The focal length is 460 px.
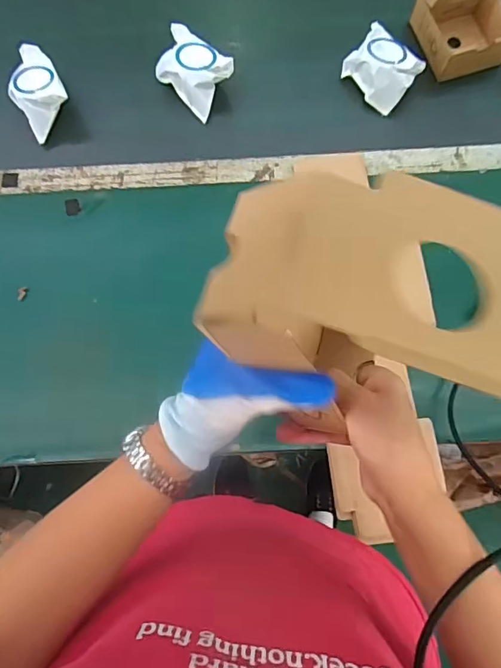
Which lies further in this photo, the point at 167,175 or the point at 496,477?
the point at 496,477

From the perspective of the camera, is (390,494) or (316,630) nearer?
(316,630)

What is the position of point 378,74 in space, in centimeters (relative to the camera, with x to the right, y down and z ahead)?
(17.1, -34.7, 61.2)

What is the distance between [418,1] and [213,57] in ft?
1.01

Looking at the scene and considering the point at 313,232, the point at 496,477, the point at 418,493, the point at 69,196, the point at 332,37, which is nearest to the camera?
the point at 313,232

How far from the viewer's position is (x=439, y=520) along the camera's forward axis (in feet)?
0.93

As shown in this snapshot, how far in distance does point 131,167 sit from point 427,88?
44.1 cm

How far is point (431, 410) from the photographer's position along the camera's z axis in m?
0.54

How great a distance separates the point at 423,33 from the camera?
654mm

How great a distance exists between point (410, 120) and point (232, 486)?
36.44 inches

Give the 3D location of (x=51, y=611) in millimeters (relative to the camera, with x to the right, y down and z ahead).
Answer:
(-130, 180, 298)

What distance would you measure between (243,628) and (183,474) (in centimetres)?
10.9

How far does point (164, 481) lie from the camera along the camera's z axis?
1.060ft

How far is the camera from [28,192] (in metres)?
0.61

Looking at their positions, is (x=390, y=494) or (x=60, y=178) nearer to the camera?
(x=390, y=494)

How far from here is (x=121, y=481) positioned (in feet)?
1.11

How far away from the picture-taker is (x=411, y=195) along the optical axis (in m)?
0.26

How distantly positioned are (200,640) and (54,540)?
0.13m

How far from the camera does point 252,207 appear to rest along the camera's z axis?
26.5 cm

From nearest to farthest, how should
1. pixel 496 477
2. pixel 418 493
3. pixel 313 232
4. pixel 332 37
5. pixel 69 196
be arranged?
pixel 313 232
pixel 418 493
pixel 69 196
pixel 332 37
pixel 496 477

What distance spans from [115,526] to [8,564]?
0.227 ft

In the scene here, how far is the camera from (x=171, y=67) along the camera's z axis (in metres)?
0.62

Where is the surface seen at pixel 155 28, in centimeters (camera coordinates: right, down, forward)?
(-14.0, -45.1, 67.6)
